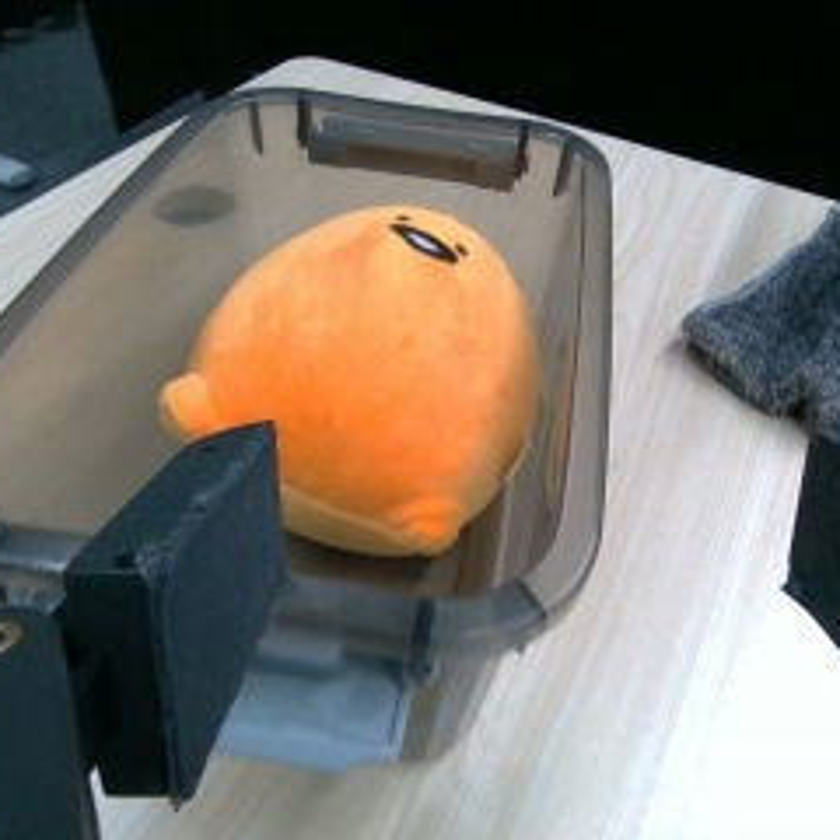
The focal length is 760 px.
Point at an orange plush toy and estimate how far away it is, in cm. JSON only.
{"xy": [365, 348], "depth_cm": 24.9}
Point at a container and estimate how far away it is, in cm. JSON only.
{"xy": [33, 446], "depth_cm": 21.2}
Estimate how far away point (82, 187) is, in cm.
49.3
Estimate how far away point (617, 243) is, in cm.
49.0
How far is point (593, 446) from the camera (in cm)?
18.8
